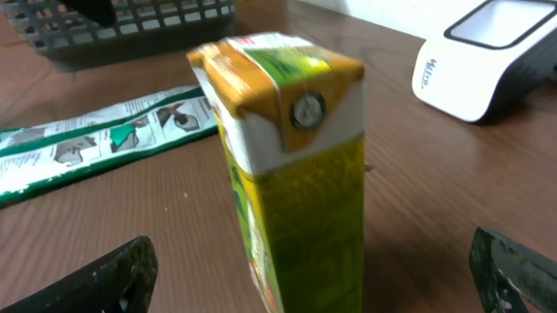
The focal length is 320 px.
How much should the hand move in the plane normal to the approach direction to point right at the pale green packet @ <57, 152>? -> Left: 235 millimetres; down: 56 millimetres
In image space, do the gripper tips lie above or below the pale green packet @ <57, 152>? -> Below
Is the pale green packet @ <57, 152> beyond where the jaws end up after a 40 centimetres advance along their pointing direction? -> Nope
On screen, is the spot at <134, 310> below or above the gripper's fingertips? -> Below
